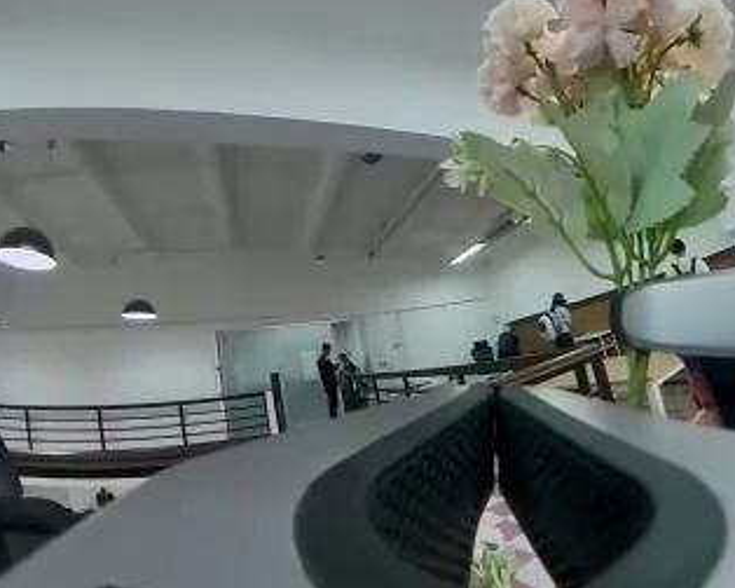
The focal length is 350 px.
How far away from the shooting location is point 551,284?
21.342 feet

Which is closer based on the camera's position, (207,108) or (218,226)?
(207,108)

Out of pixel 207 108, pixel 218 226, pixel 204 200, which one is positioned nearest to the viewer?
pixel 207 108

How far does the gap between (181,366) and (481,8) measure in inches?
253.95

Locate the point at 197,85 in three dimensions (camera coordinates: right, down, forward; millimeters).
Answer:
(-771, -823, 1358)

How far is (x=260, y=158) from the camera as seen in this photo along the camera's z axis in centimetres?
380.1

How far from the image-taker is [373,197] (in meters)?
4.984

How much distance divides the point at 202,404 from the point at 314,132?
18.785ft

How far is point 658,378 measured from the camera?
1.691m

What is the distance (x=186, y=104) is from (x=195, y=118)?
6.8cm

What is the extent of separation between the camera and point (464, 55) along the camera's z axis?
1847 mm

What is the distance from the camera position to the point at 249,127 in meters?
1.466

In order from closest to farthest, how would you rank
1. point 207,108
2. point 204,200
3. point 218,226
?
1. point 207,108
2. point 204,200
3. point 218,226

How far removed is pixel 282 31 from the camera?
1546 millimetres

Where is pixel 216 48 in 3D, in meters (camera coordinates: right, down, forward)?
(-0.774, -1.070, 1.428)

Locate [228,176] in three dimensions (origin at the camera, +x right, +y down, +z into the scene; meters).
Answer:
(-1.676, -1.290, 4.095)

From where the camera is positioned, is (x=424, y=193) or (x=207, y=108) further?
(x=424, y=193)

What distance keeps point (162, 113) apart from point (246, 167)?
280.4 cm

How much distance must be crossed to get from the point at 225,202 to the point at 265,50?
345.7 cm

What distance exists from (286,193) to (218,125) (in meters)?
3.302

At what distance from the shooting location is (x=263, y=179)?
4.241m

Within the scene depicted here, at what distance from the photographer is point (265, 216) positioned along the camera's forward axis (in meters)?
5.228
